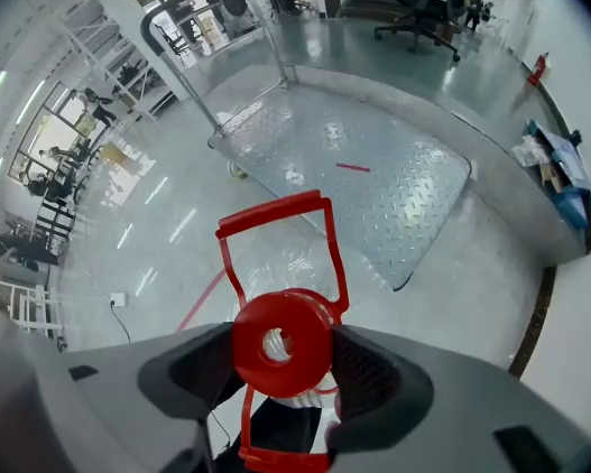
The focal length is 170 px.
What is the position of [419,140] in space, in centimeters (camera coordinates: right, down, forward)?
(50.5, -38.8, 55.3)

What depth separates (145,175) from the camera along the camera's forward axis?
1187 millimetres

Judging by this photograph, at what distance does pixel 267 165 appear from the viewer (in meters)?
0.637

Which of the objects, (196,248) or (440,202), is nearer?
(440,202)

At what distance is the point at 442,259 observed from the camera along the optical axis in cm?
56.5

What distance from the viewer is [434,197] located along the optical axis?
1.557ft

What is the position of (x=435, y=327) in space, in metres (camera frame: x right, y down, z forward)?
(0.538, 0.342, 0.495)

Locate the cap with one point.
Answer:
[283, 340]

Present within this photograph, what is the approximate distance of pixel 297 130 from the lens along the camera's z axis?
66.7cm

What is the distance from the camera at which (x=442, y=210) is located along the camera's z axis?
1.501 ft

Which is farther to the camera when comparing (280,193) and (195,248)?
(195,248)

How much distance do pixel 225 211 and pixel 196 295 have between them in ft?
1.514

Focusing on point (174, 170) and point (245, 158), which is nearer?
point (245, 158)

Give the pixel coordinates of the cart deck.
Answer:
(378, 177)

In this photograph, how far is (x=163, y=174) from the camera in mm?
1109

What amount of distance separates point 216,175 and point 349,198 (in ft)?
2.677

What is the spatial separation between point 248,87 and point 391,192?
4.917 ft

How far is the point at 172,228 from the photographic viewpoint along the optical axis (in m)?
0.906

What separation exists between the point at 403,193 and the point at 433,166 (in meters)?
0.195
